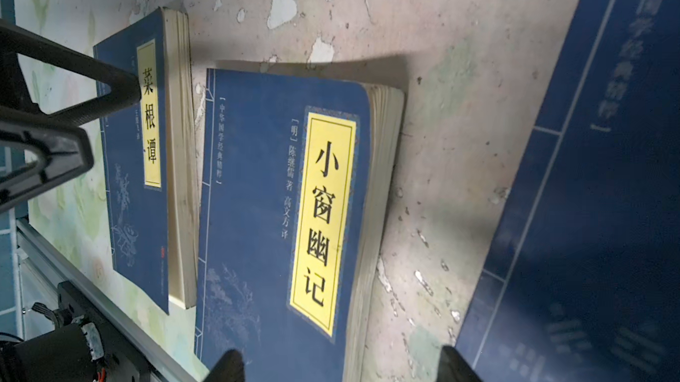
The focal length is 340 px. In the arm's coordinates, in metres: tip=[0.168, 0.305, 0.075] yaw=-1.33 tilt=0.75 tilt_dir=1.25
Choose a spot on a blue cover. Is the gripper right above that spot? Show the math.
Blue cover: pixel (634, 334)
Going straight down, the gripper lands at: (421, 289)
Gap right in the picture ≈ 0.066 m
Gap up in the picture ≈ 0.006 m (as if seen from straight overhead; perspective puts the point's pixel below the landing spot)
Picture right, in the arm's axes = (cos(yaw), sin(yaw)) = (cos(-1.33), sin(-1.33)) = (0.238, -0.971)
Picture up, in the arm's axes = (-sin(yaw), cos(yaw)) = (0.971, 0.238)
Move = gap right × picture right + gap up × picture up = 0.066 × (0.238, -0.971) + 0.006 × (0.971, 0.238) = (0.022, -0.063) m
Target = tip + move = (0.168, 0.305) + (0.022, -0.063) = (0.190, 0.242) m
Distance to move = √(0.022² + (-0.063)²) = 0.067 m
Lined up (within 0.02 m)? 0.067 ≥ 0.02, so no
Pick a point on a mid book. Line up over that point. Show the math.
Mid book: pixel (298, 137)
Going straight down, the gripper lands at: (421, 289)
Gap right in the picture ≈ -0.057 m
Gap up in the picture ≈ 0.059 m
Picture right, in the arm's axes = (cos(yaw), sin(yaw)) = (cos(-1.33), sin(-1.33)) = (0.238, -0.971)
Picture up, in the arm's axes = (-sin(yaw), cos(yaw)) = (0.971, 0.238)
Move = gap right × picture right + gap up × picture up = -0.057 × (0.238, -0.971) + 0.059 × (0.971, 0.238) = (0.044, 0.069) m
Target = tip + move = (0.168, 0.305) + (0.044, 0.069) = (0.212, 0.374) m
Distance to move = √(0.044² + 0.069²) = 0.082 m
Lined up already (within 0.02 m)? 0.082 ≥ 0.02, so no
